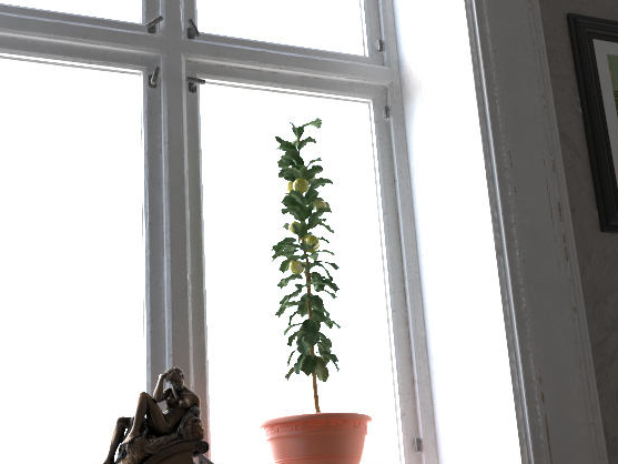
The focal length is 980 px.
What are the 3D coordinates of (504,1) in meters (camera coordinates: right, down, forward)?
(0.51, -0.60, 2.55)

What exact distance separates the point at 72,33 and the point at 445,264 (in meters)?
1.12

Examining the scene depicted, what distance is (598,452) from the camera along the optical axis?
2229 millimetres

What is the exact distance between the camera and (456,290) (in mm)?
2480

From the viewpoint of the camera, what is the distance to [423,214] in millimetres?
2664

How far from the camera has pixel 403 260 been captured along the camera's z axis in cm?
268

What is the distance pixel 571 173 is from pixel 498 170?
0.78 feet

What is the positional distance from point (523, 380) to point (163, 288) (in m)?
0.88

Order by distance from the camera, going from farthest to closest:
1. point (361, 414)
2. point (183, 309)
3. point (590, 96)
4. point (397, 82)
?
point (397, 82) → point (590, 96) → point (183, 309) → point (361, 414)

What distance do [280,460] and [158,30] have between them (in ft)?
3.86

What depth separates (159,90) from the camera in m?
2.57

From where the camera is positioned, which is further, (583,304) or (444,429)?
(444,429)

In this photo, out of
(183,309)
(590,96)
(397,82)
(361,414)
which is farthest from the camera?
(397,82)

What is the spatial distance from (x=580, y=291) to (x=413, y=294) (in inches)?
18.5

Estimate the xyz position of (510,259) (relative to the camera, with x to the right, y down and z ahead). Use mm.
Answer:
(474, 64, 2310)

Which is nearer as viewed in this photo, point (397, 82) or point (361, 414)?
point (361, 414)

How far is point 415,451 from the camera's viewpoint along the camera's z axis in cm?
252

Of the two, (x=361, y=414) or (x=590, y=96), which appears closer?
(x=361, y=414)

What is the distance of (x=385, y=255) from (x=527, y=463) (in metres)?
0.73

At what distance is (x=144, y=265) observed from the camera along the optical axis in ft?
7.91

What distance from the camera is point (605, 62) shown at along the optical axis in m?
2.65

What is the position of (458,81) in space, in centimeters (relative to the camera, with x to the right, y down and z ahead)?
(39, -39, 254)

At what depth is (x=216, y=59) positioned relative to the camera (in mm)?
2636
